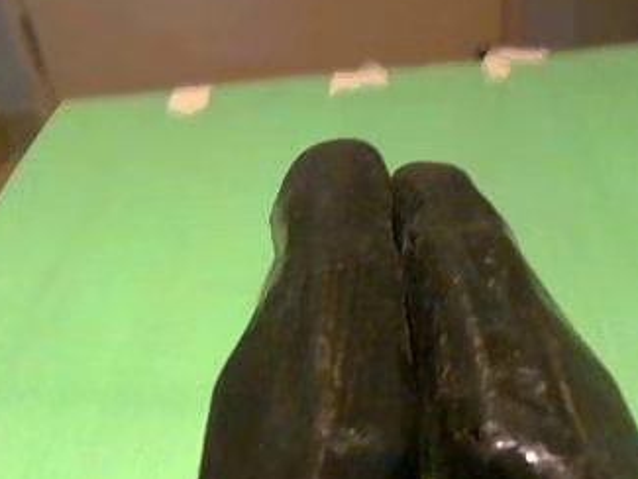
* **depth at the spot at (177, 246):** 47.2 centimeters.
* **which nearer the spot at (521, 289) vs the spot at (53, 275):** The spot at (521, 289).
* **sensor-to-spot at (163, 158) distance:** 55.8 centimeters.
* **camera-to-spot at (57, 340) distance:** 42.0 centimeters.
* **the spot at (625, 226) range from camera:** 43.8 centimeters.
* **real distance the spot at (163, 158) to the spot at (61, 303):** 15.1 centimeters.
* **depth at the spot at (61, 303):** 44.4 centimeters.
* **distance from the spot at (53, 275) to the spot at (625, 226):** 32.8 centimeters.
